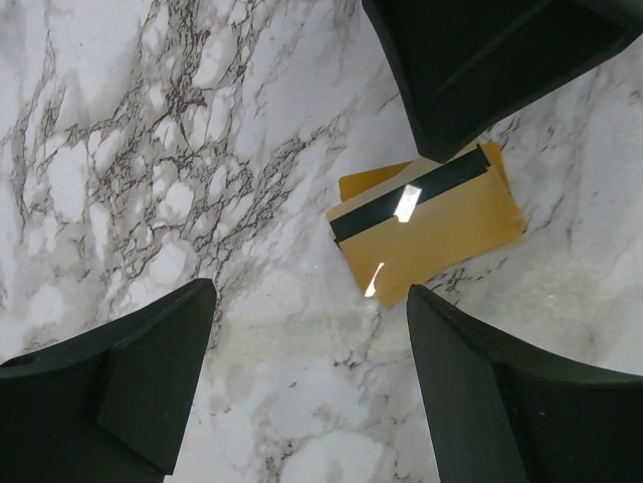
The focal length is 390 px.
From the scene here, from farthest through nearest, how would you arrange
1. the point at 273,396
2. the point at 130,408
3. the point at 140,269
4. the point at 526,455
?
the point at 140,269 → the point at 273,396 → the point at 130,408 → the point at 526,455

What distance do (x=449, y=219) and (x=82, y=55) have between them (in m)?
0.270

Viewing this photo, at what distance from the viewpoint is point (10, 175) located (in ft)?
1.003

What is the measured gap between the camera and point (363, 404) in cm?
23.4

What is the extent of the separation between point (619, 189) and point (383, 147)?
114mm

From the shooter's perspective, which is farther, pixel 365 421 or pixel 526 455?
pixel 365 421

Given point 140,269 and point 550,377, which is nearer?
point 550,377

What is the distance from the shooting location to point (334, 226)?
0.221 m

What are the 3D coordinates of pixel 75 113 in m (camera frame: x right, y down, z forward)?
(-0.178, -0.095, 0.279)

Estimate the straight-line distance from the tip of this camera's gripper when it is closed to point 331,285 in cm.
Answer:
8.4

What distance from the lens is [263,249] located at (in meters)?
0.243

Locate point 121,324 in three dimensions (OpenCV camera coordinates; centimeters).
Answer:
(-5.1, 2.0, 9.9)

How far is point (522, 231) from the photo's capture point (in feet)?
0.646

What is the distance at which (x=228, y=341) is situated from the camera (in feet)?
0.848

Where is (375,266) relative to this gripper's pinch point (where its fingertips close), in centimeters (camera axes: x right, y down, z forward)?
(3.4, -0.8, 6.8)

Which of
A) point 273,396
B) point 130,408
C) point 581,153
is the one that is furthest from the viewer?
point 273,396

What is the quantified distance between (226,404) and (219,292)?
0.077 meters

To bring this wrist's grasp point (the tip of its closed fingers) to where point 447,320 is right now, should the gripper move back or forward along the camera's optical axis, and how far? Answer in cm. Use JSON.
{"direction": "back", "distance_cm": 4.5}

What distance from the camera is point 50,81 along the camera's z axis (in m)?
0.283

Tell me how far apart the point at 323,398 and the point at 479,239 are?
0.435 feet

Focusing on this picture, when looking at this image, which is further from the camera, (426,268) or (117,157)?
(117,157)

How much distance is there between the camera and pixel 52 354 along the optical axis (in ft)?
0.260

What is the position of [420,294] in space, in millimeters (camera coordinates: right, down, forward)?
(32, 16, 132)

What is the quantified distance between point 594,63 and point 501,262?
0.120 m

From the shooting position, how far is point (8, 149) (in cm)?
30.3

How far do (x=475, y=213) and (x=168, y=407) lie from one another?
0.161m

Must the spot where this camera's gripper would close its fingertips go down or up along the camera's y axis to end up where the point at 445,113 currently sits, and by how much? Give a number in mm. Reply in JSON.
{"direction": "up", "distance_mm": 63}
